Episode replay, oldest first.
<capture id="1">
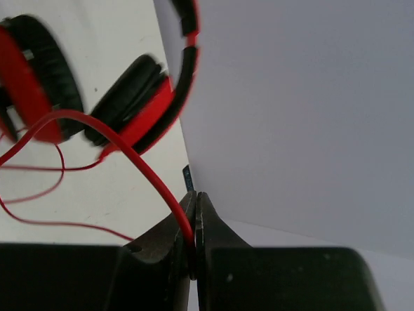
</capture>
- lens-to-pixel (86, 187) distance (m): 0.482
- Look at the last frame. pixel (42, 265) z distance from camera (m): 0.032
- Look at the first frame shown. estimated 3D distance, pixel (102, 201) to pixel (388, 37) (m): 0.568
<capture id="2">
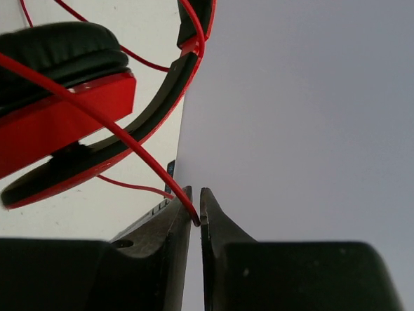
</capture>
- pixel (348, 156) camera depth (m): 0.510
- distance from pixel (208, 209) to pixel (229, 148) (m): 0.526
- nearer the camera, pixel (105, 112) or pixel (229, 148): pixel (105, 112)
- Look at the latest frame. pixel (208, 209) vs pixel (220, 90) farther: pixel (220, 90)
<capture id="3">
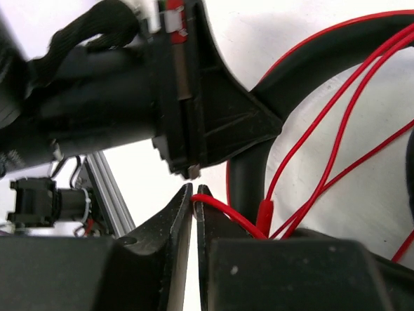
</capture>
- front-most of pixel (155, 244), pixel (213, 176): pixel (155, 244)
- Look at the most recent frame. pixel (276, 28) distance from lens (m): 0.257
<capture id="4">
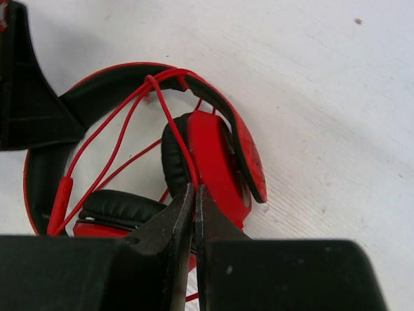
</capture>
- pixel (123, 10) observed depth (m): 0.293
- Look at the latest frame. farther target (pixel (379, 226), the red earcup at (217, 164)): pixel (379, 226)
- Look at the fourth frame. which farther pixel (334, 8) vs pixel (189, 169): pixel (334, 8)
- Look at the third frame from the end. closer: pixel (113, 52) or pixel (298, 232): pixel (113, 52)
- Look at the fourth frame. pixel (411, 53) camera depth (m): 0.242
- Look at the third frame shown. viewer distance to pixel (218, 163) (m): 0.187
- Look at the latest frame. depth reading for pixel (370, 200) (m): 0.218
